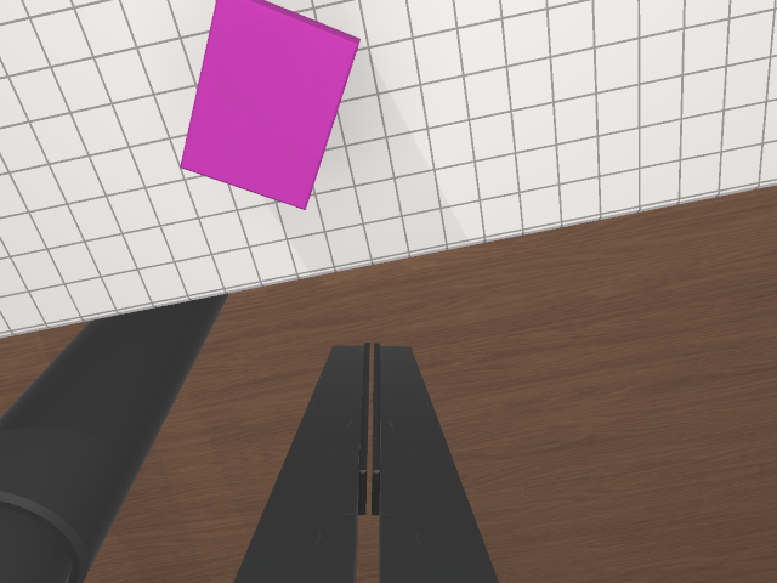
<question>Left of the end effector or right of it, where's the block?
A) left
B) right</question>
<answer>A</answer>
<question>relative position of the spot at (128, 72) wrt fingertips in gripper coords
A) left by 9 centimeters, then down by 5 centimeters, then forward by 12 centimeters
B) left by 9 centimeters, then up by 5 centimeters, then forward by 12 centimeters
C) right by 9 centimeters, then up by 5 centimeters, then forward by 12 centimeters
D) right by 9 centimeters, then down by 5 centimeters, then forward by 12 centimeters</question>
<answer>B</answer>
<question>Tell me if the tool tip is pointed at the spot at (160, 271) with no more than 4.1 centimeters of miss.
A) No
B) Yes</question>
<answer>A</answer>
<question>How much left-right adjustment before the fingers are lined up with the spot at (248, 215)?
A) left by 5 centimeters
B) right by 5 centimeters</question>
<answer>A</answer>
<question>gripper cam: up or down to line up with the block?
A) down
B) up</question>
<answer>B</answer>
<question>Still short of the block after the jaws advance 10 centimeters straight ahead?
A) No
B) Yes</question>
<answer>A</answer>
